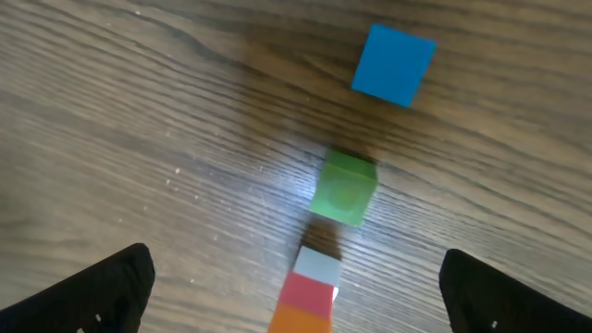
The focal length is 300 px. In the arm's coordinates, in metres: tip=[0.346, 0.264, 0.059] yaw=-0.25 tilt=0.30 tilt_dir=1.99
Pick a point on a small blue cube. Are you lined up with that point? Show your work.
Small blue cube: at (398, 52)
Where the gripper would land: (315, 208)
Offset right in the picture ≈ 0.030 m
Offset up in the picture ≈ 0.071 m
Picture right, in the arm's axes = (cos(yaw), sin(yaw)) = (cos(-0.25), sin(-0.25)) = (0.969, -0.247)
Picture up, in the arm's axes = (-sin(yaw), cos(yaw)) = (0.247, 0.969)
Move = offset right × picture right + offset up × picture up = 0.030 × (0.969, -0.247) + 0.071 × (0.247, 0.969) = (0.047, 0.061) m
New position = tip + move = (0.346, 0.264) + (0.047, 0.061) = (0.393, 0.325) m
Distance to move = √(0.047² + 0.061²) = 0.077 m
Lined up (within 0.02 m)? 0.077 ≥ 0.02, so no
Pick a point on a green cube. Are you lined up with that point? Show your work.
Green cube: at (348, 181)
Where the gripper would land: (315, 208)
Offset right in the picture ≈ 0.015 m
Offset up in the picture ≈ 0.015 m
Picture right, in the arm's axes = (cos(yaw), sin(yaw)) = (cos(-0.25), sin(-0.25)) = (0.969, -0.247)
Picture up, in the arm's axes = (-sin(yaw), cos(yaw)) = (0.247, 0.969)
Move = offset right × picture right + offset up × picture up = 0.015 × (0.969, -0.247) + 0.015 × (0.247, 0.969) = (0.018, 0.011) m
New position = tip + move = (0.346, 0.264) + (0.018, 0.011) = (0.364, 0.275) m
Distance to move = √(0.018² + 0.011²) = 0.021 m
Lined up (within 0.02 m)? 0.021 ≥ 0.02, so no
